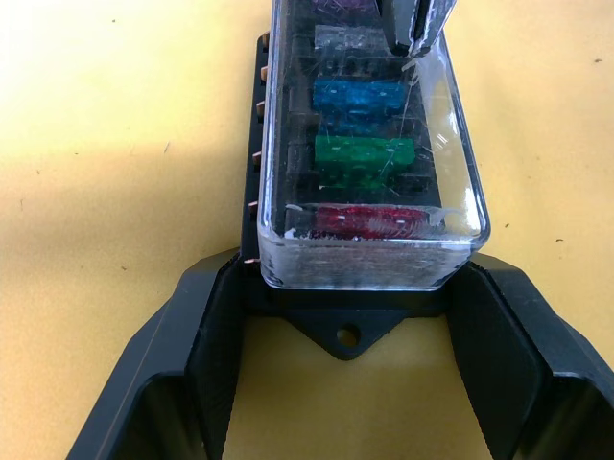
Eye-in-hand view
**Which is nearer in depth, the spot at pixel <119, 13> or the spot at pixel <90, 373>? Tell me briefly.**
I'd say the spot at pixel <90, 373>.

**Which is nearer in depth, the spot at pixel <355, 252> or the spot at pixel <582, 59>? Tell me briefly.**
I'd say the spot at pixel <355, 252>.

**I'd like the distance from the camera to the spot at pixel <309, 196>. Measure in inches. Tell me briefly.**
Somewhere near 2.9 inches.

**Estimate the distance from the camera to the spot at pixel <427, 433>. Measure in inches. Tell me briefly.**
Depth: 3.2 inches.

